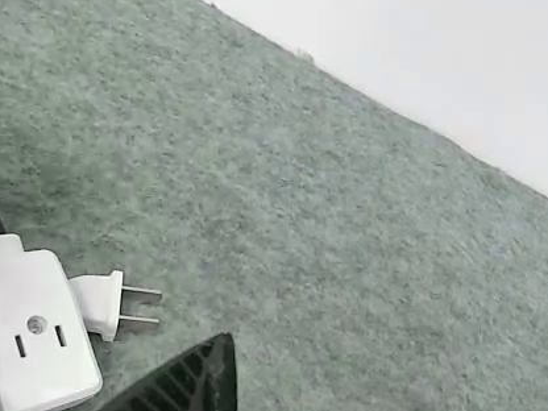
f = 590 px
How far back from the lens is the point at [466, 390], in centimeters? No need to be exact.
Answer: approx. 28 cm
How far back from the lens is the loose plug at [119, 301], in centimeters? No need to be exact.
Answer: approx. 22 cm
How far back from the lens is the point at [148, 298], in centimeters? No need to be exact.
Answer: approx. 24 cm
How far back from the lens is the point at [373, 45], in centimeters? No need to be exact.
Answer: approx. 43 cm
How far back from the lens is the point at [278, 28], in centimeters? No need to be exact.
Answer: approx. 44 cm
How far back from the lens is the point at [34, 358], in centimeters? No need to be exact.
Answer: approx. 19 cm
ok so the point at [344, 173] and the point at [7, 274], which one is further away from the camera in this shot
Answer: the point at [344, 173]
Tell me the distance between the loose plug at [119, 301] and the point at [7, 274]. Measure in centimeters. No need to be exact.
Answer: approx. 4 cm
